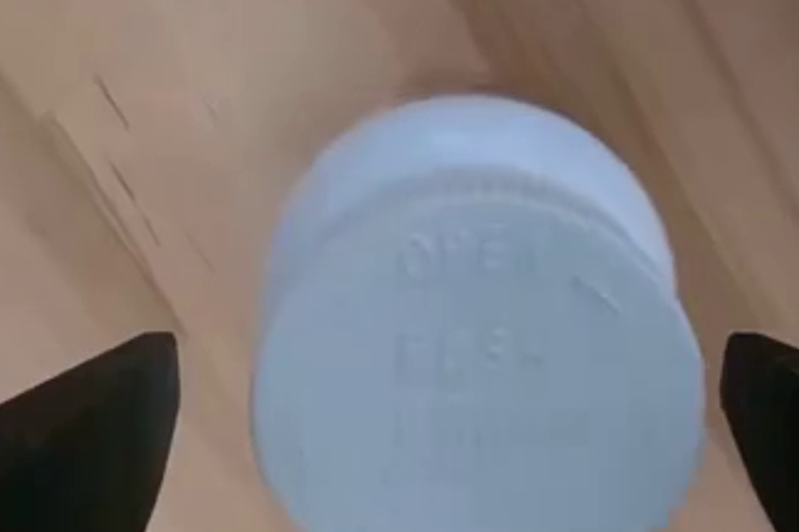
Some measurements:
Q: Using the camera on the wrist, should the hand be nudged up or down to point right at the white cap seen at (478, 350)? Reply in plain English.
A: Up.
